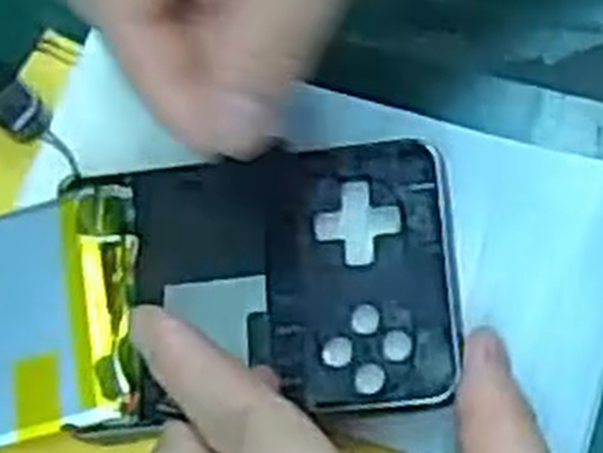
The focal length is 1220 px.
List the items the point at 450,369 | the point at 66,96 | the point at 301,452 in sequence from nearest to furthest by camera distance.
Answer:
the point at 301,452 < the point at 450,369 < the point at 66,96

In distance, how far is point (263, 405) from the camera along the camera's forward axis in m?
0.276

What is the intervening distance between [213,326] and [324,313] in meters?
0.030

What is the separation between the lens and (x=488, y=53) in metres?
0.358

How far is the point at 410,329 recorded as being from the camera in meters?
0.325

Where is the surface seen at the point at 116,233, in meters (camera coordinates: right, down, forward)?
(-0.049, 0.002, 0.330)

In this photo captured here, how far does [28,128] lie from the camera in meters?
0.354

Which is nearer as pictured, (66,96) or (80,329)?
(80,329)

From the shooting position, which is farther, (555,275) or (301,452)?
(555,275)

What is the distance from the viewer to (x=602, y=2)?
1.186 feet

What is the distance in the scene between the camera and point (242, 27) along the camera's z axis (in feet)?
0.900

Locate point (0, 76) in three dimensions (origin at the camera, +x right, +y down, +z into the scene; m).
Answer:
(-0.087, -0.043, 0.360)

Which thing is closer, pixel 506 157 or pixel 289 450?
pixel 289 450

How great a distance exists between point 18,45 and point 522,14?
152 millimetres

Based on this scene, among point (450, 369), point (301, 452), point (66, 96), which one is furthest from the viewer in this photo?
point (66, 96)

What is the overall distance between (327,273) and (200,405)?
0.217 ft

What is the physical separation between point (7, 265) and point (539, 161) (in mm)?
147

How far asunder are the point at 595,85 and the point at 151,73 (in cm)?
13.8

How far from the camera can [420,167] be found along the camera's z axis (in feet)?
1.096

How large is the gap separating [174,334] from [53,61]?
0.385 feet

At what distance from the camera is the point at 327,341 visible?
0.327m

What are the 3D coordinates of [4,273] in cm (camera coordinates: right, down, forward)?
(-7.8, 1.2, 33.0)

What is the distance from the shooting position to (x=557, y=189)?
13.30 inches
